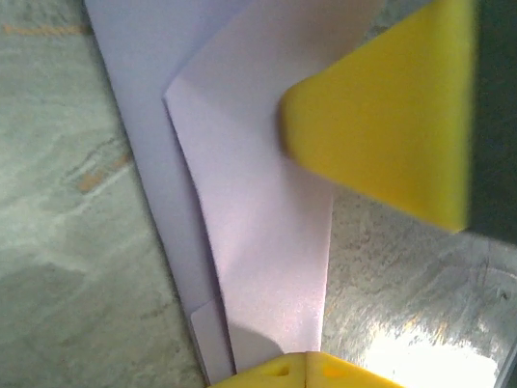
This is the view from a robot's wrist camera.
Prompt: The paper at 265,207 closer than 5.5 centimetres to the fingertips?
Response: Yes.

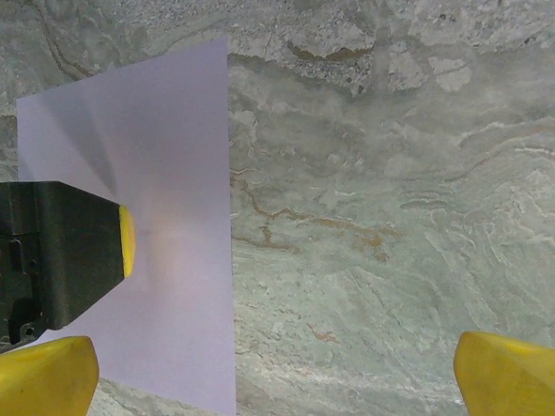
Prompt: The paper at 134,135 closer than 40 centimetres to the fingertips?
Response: Yes.

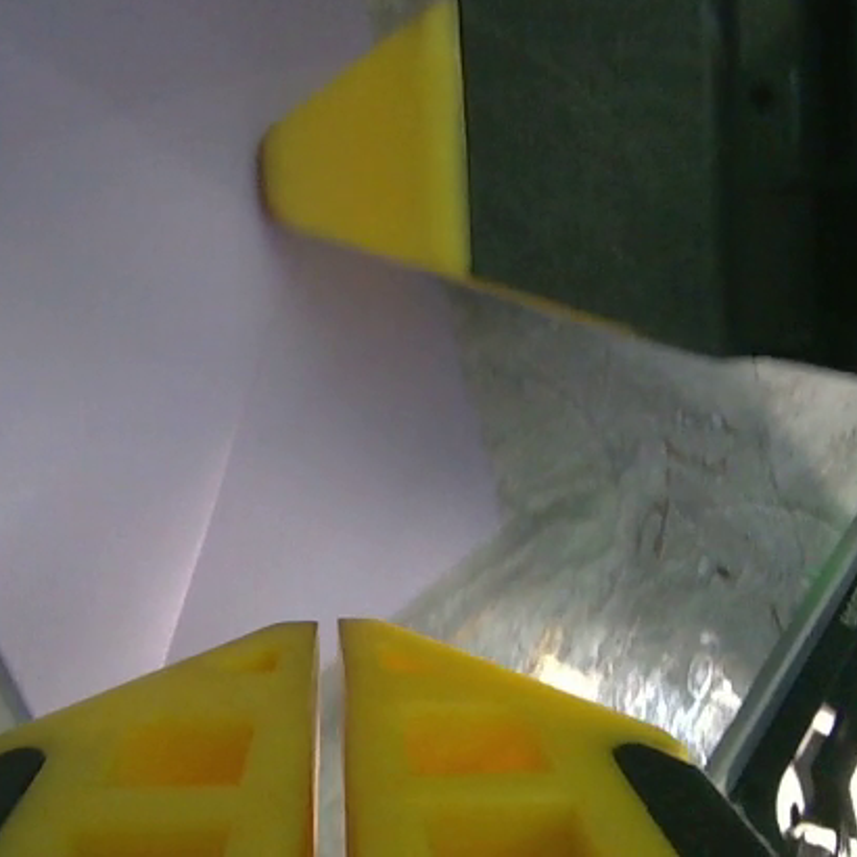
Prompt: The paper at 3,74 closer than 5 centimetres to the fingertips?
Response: No.

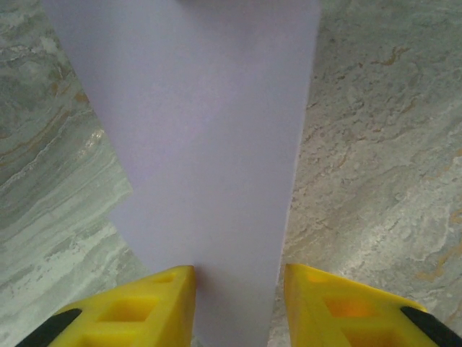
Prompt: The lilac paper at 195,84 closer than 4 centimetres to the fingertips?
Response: No.

